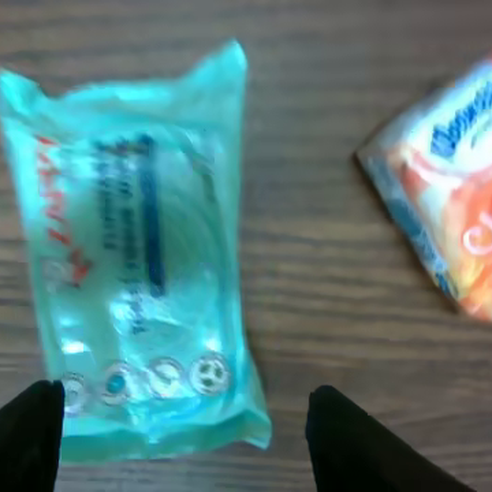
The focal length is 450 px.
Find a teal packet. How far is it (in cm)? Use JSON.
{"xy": [138, 246], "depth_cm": 13.5}
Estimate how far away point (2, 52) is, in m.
0.149
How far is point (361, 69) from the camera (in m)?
0.158
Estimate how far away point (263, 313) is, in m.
0.162
